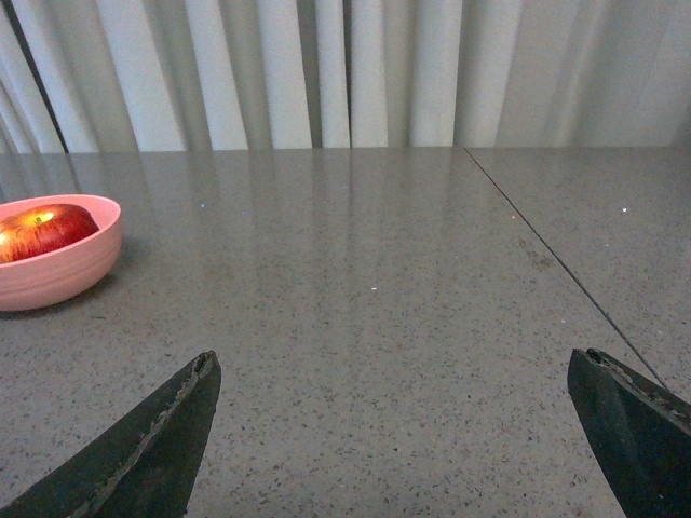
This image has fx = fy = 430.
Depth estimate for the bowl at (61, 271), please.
~30.7 cm
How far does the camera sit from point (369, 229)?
~45.1 cm
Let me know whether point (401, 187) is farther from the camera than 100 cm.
no
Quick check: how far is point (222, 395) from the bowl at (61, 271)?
~15.8 cm
